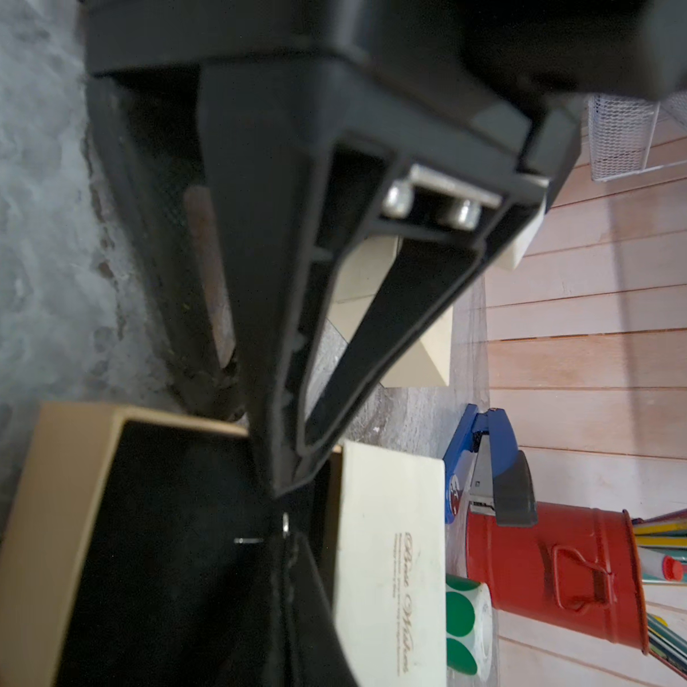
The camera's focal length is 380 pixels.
<question>How far away is the open drawer @ x=68, y=476 from the hand's fingertips? No need to be exact. Don't use digits.</question>
<answer>Six centimetres</answer>
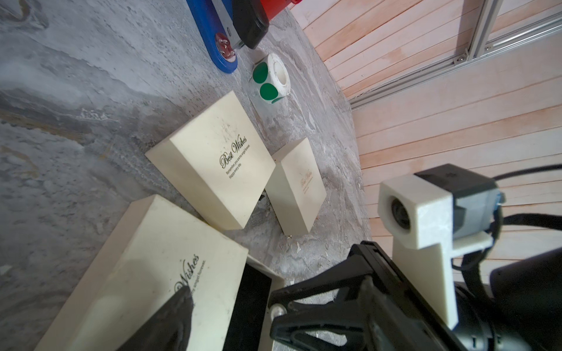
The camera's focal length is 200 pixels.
<question>How far away is the small box @ x=300, y=188 from the hand's fingertips? No need to be exact. Don't use digits.</question>
<answer>Fifteen centimetres</answer>
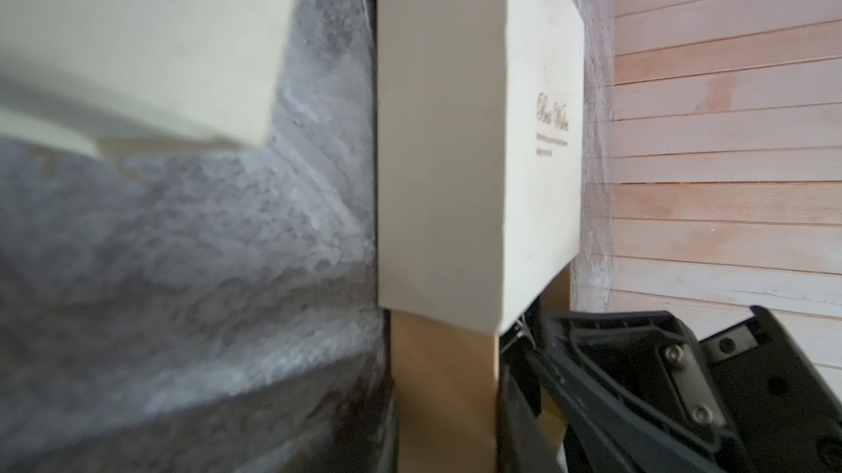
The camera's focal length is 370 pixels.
<question>How far away is the cream sleeve @ x=443, y=103 from the hand's fingertips? No need to be exact. Don't use digits.</question>
<answer>Seven centimetres</answer>
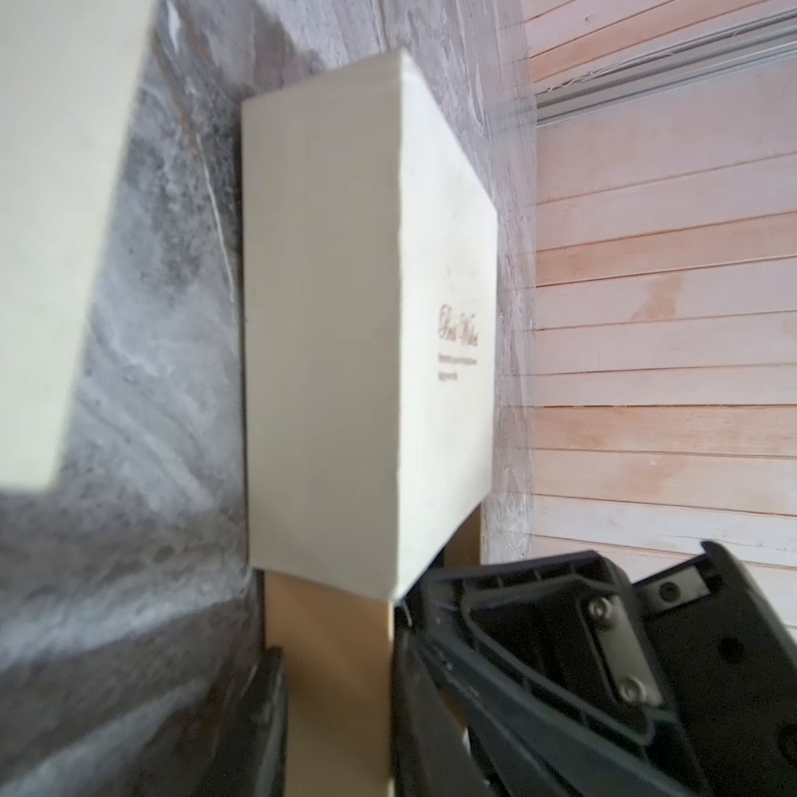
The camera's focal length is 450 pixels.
<question>How far away is the cream jewelry box @ x=369, y=331 from the hand's fingertips? No need to be exact. Don't use digits.</question>
<answer>Seven centimetres</answer>
